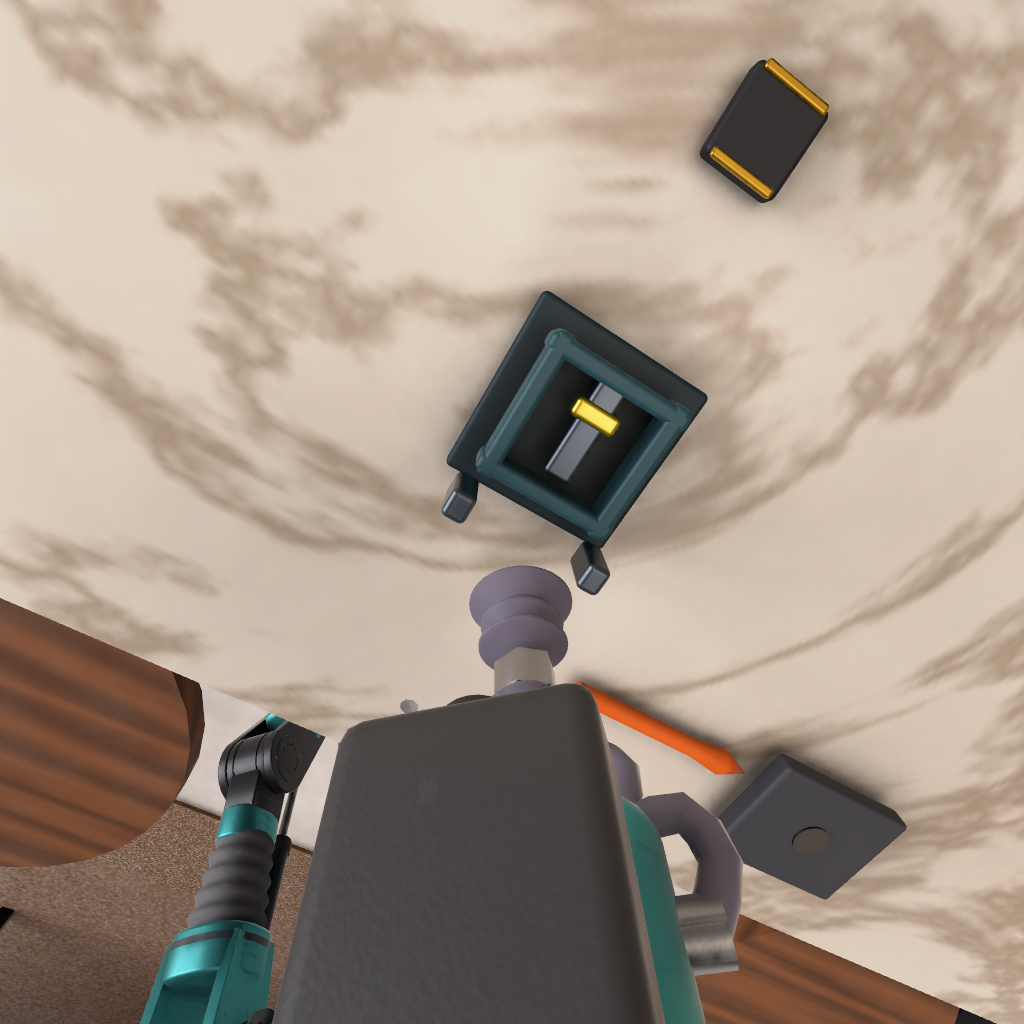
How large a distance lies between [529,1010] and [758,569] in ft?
0.648

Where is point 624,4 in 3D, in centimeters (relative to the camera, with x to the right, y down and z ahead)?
(3.1, -14.0, 15.2)

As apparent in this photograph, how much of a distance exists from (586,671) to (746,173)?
18.2cm

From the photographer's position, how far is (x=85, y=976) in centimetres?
170.1

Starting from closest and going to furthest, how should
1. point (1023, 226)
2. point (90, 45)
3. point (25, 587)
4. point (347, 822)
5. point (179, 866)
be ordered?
point (347, 822), point (90, 45), point (1023, 226), point (25, 587), point (179, 866)

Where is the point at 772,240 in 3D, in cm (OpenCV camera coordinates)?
(8.2, -8.5, 17.3)

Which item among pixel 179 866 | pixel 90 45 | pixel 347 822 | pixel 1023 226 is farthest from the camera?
pixel 179 866

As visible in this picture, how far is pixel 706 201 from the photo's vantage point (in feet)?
0.554

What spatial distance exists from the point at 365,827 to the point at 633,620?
0.582 feet

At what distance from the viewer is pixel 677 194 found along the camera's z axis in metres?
0.168

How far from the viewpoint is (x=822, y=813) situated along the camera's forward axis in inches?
9.45

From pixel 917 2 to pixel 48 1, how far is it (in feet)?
0.781

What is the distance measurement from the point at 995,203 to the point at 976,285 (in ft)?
0.077

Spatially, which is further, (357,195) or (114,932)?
(114,932)

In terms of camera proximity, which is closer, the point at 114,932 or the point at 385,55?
the point at 385,55

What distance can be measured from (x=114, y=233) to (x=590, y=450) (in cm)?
16.1

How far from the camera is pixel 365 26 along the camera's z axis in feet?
0.499

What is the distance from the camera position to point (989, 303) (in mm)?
181

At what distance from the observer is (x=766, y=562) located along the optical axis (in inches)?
8.39

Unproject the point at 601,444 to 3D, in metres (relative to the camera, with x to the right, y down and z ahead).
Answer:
(0.030, -0.023, 0.186)

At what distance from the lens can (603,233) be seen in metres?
0.172

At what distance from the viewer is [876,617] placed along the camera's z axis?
22.3 cm

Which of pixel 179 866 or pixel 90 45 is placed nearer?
pixel 90 45
